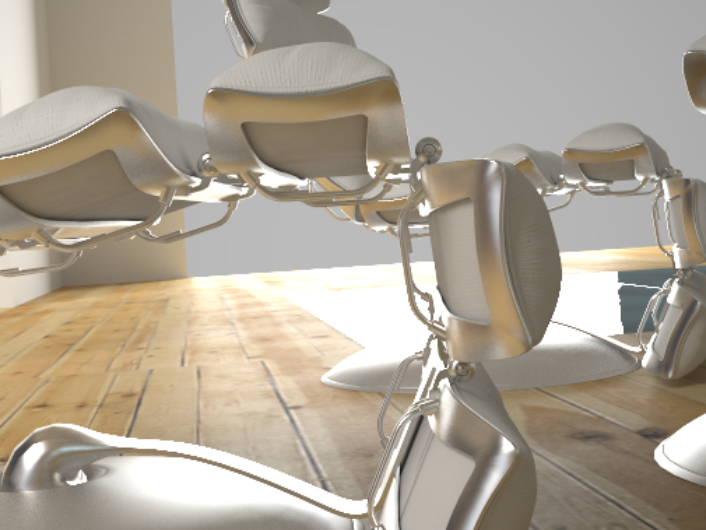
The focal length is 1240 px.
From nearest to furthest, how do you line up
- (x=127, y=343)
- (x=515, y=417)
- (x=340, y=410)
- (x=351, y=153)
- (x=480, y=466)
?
1. (x=480, y=466)
2. (x=351, y=153)
3. (x=515, y=417)
4. (x=340, y=410)
5. (x=127, y=343)

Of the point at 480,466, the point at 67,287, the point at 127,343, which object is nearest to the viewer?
the point at 480,466

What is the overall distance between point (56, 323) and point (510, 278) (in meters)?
3.46

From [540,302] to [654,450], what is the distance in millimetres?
629

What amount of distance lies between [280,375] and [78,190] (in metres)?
1.45

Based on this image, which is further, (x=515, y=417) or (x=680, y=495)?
(x=515, y=417)

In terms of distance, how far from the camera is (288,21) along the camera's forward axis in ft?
6.68

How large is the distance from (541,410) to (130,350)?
149cm

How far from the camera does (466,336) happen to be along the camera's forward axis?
31.8 inches

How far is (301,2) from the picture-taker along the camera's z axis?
2370 millimetres

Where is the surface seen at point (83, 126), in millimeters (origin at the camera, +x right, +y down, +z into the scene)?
(-169, -87, 773)

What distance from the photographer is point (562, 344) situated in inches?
79.6

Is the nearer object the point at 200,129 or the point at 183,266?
the point at 200,129

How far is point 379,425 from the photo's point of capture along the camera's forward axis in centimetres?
123

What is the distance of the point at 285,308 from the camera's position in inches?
162

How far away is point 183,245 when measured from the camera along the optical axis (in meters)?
7.46

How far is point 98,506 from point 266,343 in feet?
6.32

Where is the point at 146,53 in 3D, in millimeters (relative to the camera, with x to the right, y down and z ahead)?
(-1247, -1272, 7406)

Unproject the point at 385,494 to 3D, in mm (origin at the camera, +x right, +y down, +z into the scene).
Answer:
(26, 188, 1032)

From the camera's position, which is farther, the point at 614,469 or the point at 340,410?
the point at 340,410

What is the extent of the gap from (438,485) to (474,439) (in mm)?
49

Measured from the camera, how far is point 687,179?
1765 millimetres

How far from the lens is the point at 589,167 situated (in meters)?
1.83
